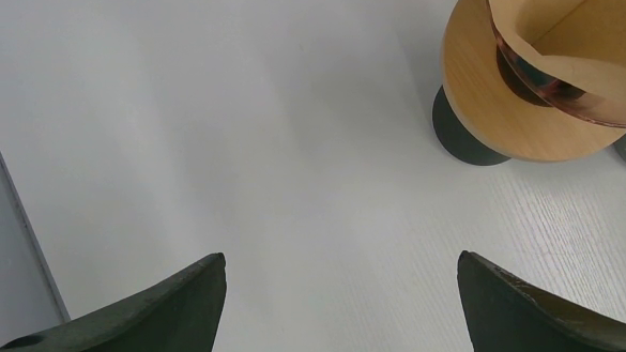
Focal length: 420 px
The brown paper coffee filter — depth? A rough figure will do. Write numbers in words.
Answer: Two hundred ten millimetres.
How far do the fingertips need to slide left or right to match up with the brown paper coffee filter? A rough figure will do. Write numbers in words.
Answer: One hundred twenty-nine millimetres to the right.
